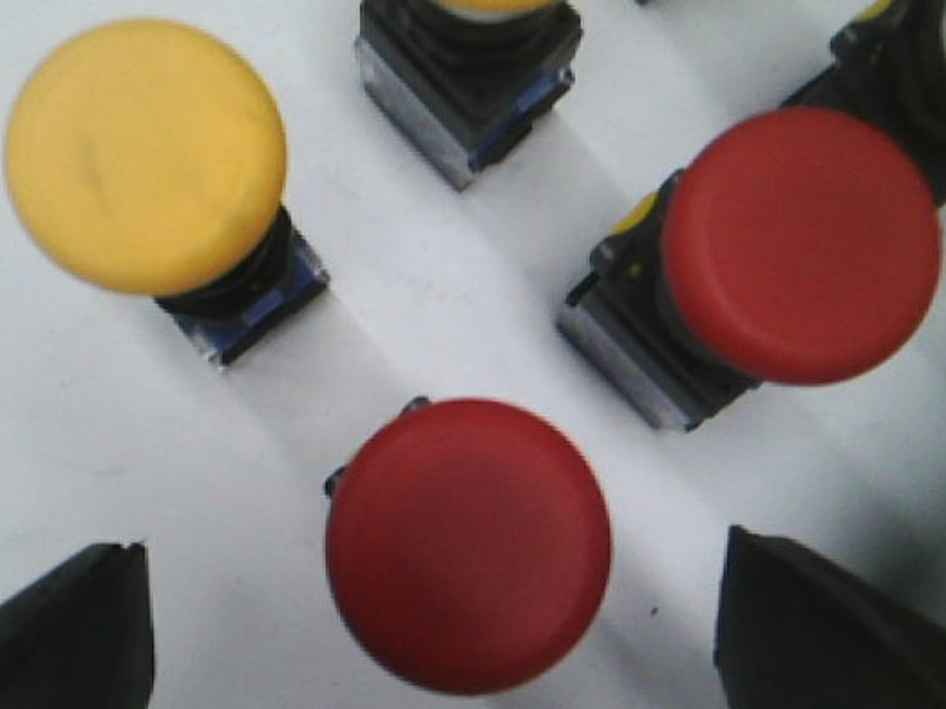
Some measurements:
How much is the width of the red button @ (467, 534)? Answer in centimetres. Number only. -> 3.8
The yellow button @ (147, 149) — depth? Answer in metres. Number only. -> 0.122
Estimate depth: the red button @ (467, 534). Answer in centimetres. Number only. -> 11.6
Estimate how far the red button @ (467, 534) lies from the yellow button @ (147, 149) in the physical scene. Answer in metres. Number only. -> 0.068
